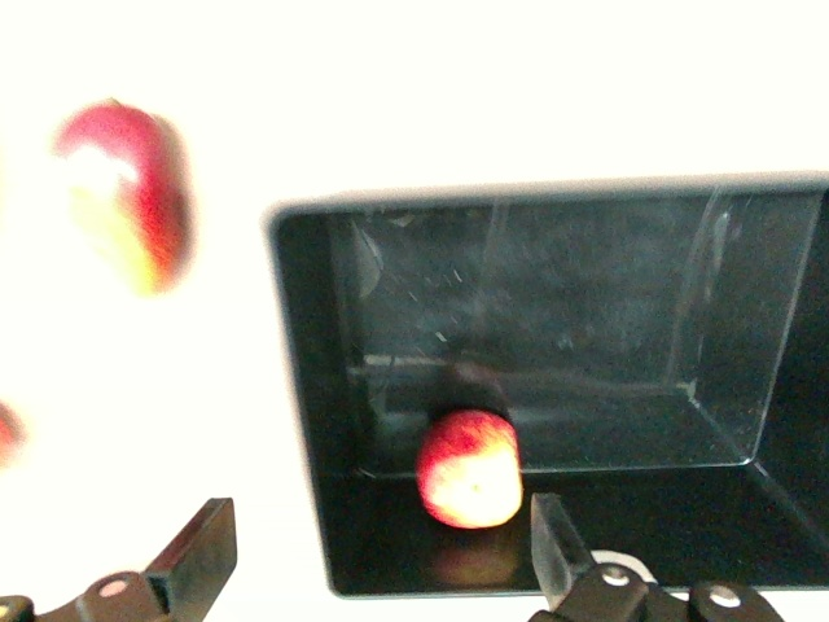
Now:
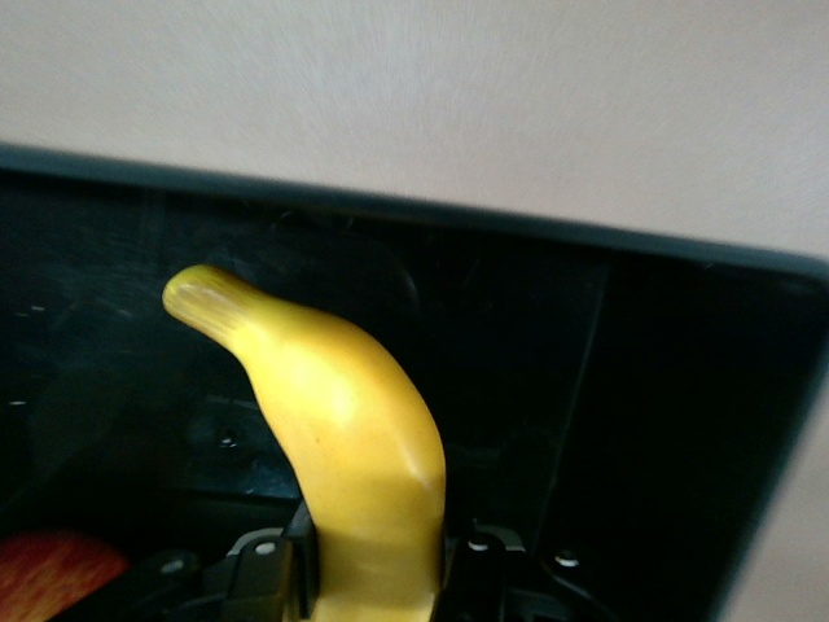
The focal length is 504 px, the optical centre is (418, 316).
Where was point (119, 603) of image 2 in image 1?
on the gripper
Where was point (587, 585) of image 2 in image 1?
on the gripper
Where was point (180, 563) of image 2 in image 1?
on the gripper
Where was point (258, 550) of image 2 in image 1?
on the gripper
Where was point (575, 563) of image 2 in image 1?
on the gripper
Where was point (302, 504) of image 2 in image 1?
on the gripper
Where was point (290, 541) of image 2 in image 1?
on the gripper
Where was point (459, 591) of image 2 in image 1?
on the gripper
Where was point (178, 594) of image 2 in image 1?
on the gripper
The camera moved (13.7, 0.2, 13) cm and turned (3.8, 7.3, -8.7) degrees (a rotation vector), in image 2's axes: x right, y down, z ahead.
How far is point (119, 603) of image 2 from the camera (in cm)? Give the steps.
In image 1: it moves with the camera, so can't triangulate
Depth ~ 9.7 cm
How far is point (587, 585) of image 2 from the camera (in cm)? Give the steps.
In image 1: it moves with the camera, so can't triangulate
Depth ~ 10.0 cm
